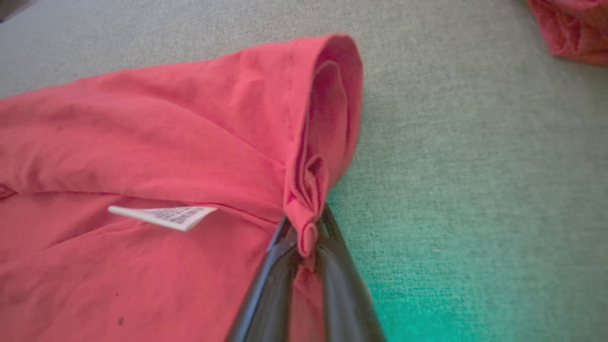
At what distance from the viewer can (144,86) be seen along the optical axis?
0.125m

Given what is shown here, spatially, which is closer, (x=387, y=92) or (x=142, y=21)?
(x=387, y=92)

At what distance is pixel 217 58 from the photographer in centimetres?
12.1

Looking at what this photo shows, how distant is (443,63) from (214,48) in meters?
0.122

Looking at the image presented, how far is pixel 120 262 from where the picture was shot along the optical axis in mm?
107

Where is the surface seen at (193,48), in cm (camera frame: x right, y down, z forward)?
(-6.7, -8.5, 13.9)

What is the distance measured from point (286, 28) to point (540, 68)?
0.123 meters

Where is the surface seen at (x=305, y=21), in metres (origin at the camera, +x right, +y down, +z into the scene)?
(0.001, -0.092, 0.127)

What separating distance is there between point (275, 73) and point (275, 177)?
0.146 feet

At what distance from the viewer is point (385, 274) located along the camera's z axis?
92 mm

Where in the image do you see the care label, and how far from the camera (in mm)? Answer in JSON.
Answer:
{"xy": [161, 216], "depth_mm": 103}

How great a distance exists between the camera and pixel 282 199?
100mm

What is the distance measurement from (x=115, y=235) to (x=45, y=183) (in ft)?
0.192

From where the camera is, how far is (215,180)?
0.343ft

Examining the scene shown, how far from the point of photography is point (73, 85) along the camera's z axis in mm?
139

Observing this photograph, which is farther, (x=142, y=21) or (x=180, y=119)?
(x=142, y=21)

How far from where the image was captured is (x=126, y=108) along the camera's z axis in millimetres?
116
